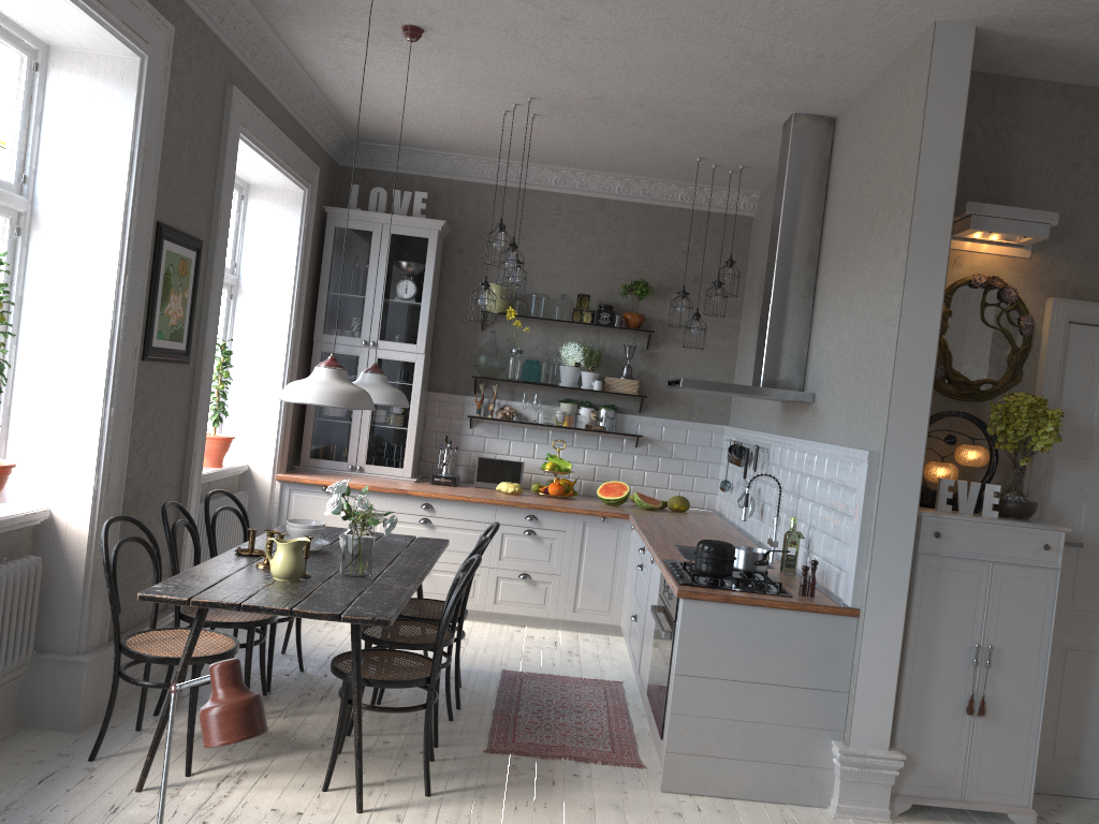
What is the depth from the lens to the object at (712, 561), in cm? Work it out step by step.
Edges: (694, 558), (735, 558)
True size parallel to the image plane ≈ 17.9 cm
Size in pixels = 735 - 694 = 41 px
Focal length ≈ 950 px
Depth = focal length * true size / size in pixels = 950 * 17.9 / 41 = 414.8 cm
